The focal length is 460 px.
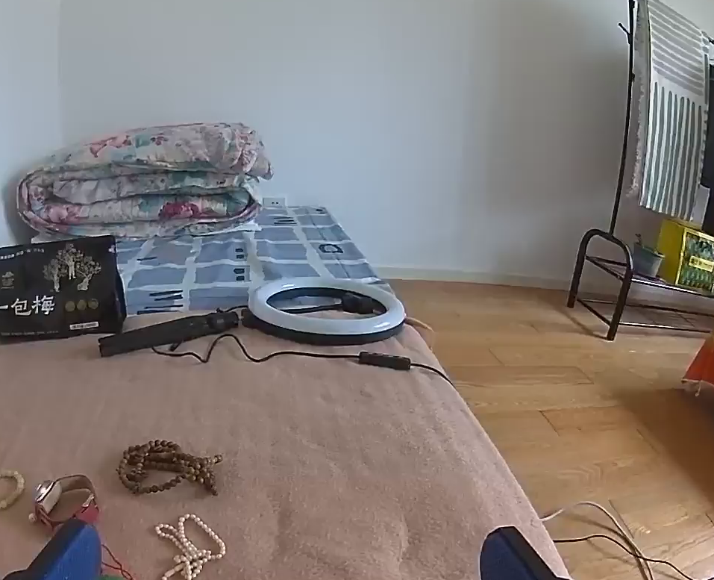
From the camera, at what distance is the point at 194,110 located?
1548mm

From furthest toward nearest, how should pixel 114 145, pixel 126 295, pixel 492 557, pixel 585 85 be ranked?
pixel 585 85, pixel 114 145, pixel 126 295, pixel 492 557

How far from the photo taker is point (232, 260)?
3.450ft

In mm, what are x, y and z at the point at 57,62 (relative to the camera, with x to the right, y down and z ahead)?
(-1057, -950, 1329)

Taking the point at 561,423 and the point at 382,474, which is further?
the point at 561,423

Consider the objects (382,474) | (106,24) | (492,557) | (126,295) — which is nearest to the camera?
(492,557)

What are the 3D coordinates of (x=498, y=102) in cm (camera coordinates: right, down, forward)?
(61.1, -81.1, 177.7)

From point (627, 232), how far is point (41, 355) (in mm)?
2143

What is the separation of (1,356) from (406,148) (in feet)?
5.181

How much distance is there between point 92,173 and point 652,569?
5.370 feet

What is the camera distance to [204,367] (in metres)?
0.561

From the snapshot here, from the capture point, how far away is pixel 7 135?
1026 mm

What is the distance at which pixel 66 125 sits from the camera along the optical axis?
1428 millimetres

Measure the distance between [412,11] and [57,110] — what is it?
139.0 cm

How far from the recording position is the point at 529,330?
1615 mm

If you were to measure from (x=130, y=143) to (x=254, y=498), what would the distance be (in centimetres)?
110.8

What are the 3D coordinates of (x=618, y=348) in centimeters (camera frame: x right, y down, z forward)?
(103.2, 16.8, 158.4)

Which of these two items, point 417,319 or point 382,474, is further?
point 417,319

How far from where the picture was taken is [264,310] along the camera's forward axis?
679 mm

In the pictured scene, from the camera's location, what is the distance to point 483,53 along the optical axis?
1692 millimetres

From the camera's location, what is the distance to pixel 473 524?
35.4cm

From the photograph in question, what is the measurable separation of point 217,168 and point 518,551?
1230 millimetres

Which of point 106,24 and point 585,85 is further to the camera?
point 585,85
